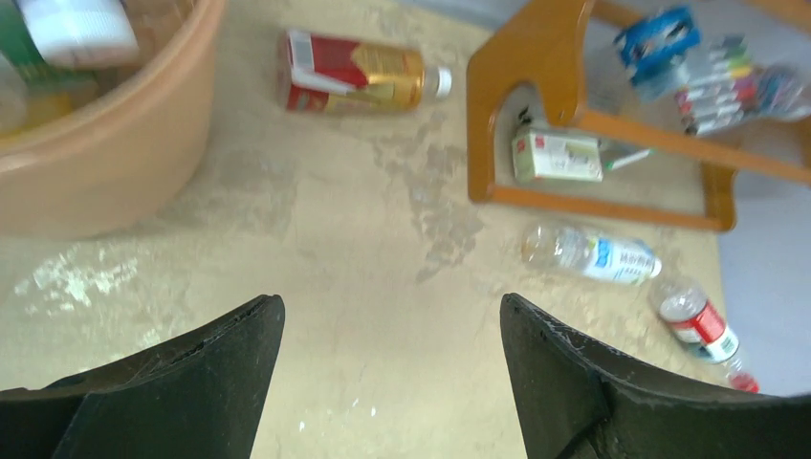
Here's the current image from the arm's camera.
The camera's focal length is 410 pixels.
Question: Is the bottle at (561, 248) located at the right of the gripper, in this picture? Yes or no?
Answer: Yes.

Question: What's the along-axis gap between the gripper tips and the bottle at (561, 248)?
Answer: 0.221m.

